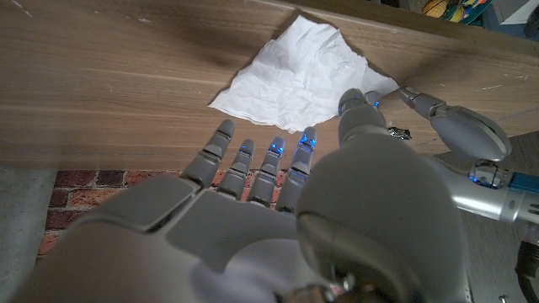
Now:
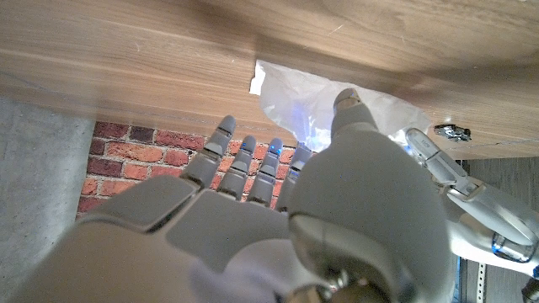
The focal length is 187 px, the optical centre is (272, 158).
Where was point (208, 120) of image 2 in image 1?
[182, 153]
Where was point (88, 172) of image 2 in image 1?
[46, 229]
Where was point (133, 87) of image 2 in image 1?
[103, 128]
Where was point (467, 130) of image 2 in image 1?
[407, 131]
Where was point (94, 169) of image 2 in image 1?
[55, 224]
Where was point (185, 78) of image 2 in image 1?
[157, 112]
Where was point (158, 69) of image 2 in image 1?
[130, 106]
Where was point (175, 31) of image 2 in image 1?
[146, 71]
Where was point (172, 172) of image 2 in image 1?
hidden
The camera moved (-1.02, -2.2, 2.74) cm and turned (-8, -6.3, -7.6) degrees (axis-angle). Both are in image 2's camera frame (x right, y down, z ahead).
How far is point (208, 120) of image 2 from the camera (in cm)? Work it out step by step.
Match in image 1: (182, 153)
Lens distortion: small
Without the rotation = (182, 153) rotated by (8, 6.3, 7.6) degrees = (208, 117)
Disparity in y = 117 − 120 = -3 px, too small to triangulate
Depth by eye ≈ 51.7 cm
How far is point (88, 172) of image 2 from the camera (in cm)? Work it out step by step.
Match in image 1: (46, 229)
Lens distortion: small
Without the rotation = (46, 229) rotated by (8, 6.3, 7.6) degrees = (92, 170)
Disparity in x = 92 − 88 = 4 px, too small to triangulate
Depth by eye ≈ 70.6 cm
